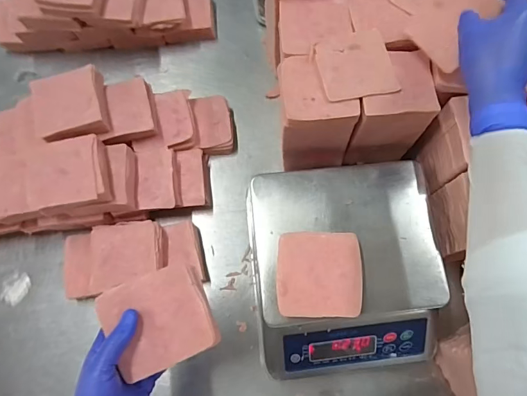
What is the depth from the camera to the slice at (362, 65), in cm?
46.3
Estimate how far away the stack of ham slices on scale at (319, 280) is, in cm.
44.3
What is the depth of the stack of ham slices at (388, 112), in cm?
52.5
